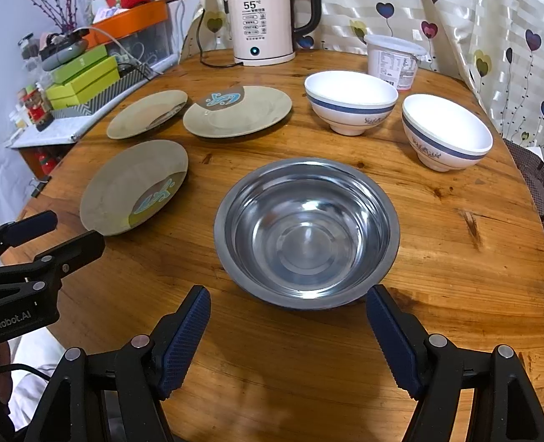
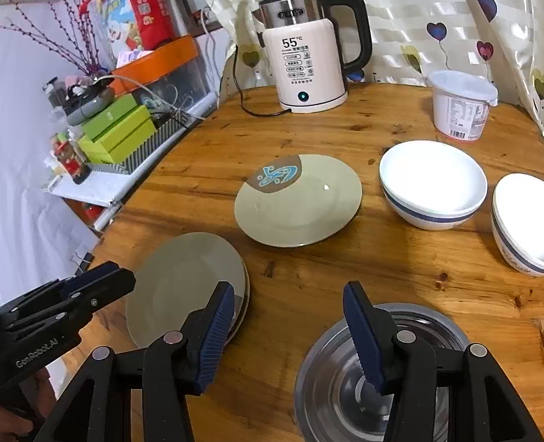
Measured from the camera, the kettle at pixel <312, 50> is 36.7 centimeters away.
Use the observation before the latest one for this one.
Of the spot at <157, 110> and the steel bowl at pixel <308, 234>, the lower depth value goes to the steel bowl at pixel <308, 234>.
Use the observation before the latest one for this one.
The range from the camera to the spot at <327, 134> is 29.8 centimeters.
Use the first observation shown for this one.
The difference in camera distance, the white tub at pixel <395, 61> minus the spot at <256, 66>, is -15.2 centimeters.
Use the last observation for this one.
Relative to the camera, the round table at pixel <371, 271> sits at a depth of 22.5 centimeters.
